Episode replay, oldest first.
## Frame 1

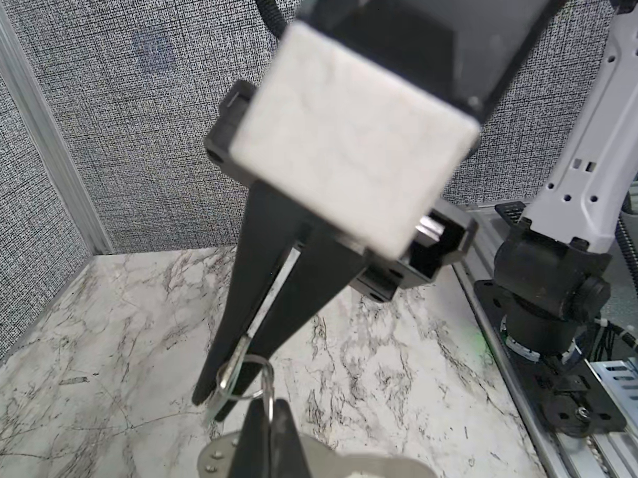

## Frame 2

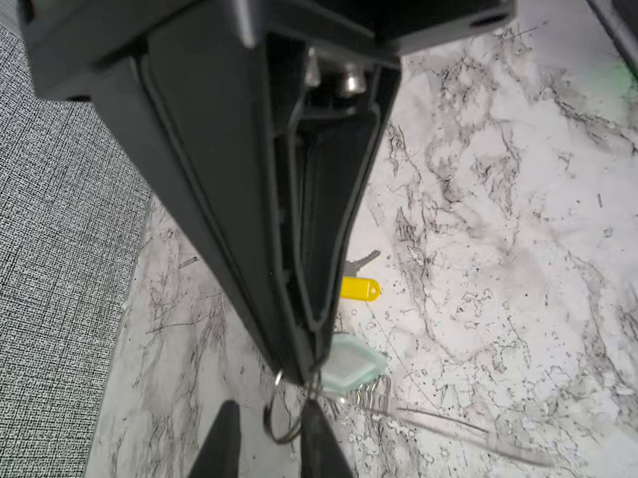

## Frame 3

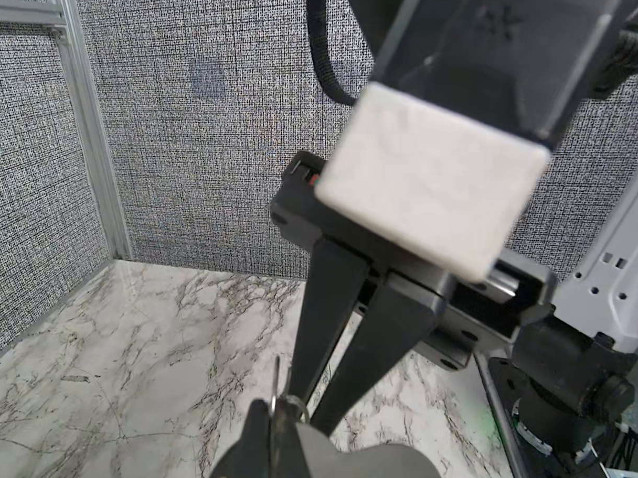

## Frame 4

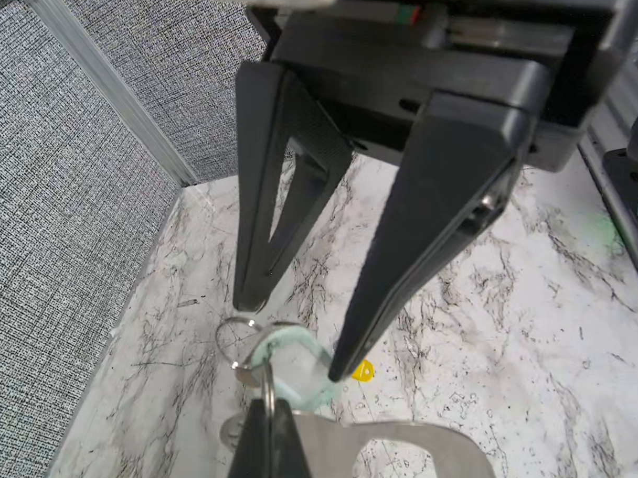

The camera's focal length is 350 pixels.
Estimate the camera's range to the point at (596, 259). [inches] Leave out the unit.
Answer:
15.9
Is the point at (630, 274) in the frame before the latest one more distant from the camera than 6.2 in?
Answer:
yes
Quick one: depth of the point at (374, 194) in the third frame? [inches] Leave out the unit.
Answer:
2.4
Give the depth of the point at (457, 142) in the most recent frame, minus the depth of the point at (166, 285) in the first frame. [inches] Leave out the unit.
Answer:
-20.7
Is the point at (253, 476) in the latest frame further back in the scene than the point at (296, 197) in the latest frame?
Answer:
no
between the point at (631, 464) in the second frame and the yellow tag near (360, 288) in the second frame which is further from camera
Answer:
yellow tag near (360, 288) in the second frame
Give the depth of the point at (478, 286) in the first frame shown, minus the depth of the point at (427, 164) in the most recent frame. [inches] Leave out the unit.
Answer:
17.8
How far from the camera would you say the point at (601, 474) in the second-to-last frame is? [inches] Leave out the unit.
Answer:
16.2
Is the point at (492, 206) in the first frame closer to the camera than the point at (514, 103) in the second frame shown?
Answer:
no
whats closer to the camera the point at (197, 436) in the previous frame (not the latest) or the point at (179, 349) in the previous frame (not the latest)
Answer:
point at (197, 436) in the previous frame (not the latest)
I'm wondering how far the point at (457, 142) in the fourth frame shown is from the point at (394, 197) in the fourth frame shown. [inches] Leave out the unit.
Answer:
0.7
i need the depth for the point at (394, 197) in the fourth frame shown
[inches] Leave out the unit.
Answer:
3.6
